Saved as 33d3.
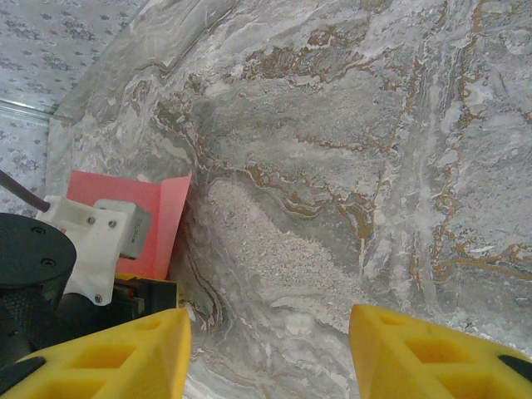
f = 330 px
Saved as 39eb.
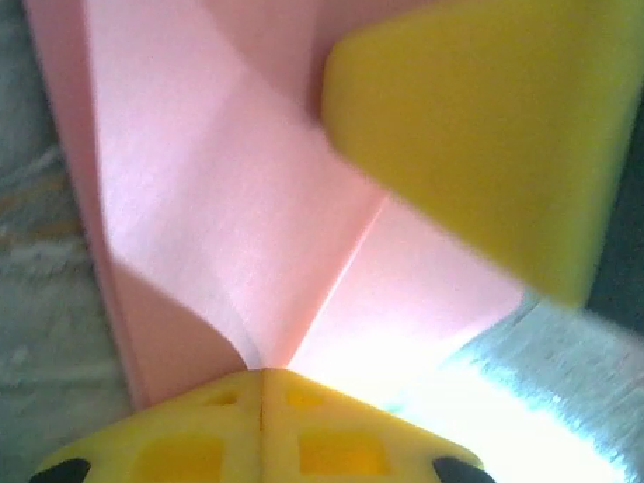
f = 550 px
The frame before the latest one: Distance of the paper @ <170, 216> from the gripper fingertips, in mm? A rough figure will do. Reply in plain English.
The gap from the gripper tips to the paper @ <170, 216> is around 257 millimetres.

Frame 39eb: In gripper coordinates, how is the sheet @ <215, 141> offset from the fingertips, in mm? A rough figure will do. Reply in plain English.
Seen from the gripper's frame, the fingertips reach the sheet @ <215, 141> by moving 6 millimetres to the left, 47 millimetres up and 2 millimetres back.

